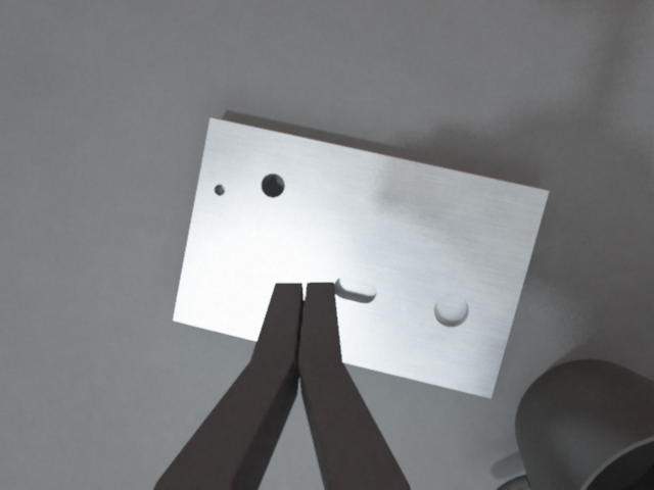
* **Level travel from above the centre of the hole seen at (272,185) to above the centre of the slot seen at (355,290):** 0.066 m
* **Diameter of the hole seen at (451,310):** 0.017 m
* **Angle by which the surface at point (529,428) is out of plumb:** 6 degrees
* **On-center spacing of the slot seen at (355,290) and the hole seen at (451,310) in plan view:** 0.049 m
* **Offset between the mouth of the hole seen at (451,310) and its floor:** 0.007 m
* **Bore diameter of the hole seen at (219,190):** 0.006 m
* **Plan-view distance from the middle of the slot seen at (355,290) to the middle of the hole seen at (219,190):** 0.085 m
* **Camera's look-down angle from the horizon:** 81 degrees
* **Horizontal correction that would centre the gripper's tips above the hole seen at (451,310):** 0.064 m
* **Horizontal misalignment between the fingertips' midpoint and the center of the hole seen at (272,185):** 0.044 m
